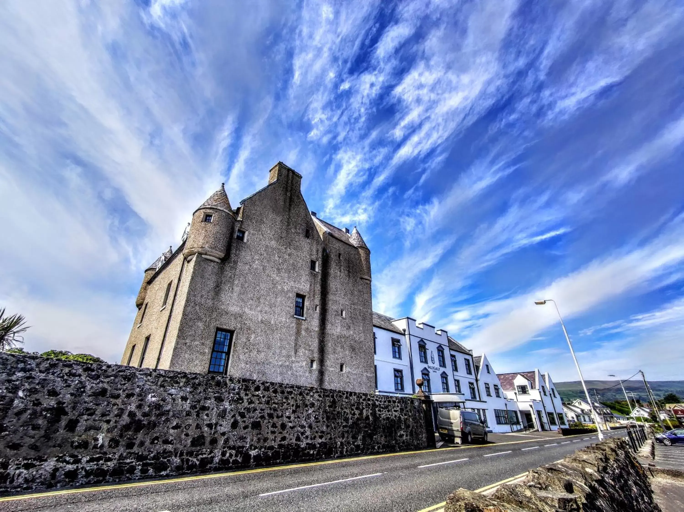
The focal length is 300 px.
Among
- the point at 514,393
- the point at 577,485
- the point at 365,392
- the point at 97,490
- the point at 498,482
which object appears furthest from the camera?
the point at 514,393

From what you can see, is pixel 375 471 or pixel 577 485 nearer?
pixel 577 485

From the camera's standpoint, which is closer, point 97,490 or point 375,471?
point 97,490

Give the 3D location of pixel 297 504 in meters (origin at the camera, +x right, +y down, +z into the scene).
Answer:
(-0.90, 5.02, 6.12)

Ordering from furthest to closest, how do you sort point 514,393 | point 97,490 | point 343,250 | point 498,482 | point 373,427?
point 514,393 > point 343,250 > point 373,427 > point 498,482 > point 97,490

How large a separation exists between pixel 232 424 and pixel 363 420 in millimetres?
7241

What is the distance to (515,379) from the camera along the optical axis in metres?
53.3

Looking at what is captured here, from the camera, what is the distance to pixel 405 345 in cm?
3294

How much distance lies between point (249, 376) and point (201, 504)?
11.0 meters

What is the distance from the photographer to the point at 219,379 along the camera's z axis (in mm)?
10984

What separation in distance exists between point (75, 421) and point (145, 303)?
750 inches

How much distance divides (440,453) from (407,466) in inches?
203

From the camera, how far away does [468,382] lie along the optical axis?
1570 inches

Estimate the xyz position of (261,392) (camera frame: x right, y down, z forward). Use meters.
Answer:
(-3.17, 5.37, 11.89)

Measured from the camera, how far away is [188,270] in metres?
17.3

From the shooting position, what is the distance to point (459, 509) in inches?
127

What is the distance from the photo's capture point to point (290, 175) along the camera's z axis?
23.9 m

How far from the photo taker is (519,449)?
1802 centimetres

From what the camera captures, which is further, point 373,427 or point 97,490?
point 373,427

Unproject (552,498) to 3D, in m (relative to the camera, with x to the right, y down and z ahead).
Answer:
(2.60, 2.99, 3.74)

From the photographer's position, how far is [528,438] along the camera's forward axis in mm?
29000

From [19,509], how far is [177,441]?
13.4 feet

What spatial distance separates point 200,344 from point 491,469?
45.5 feet
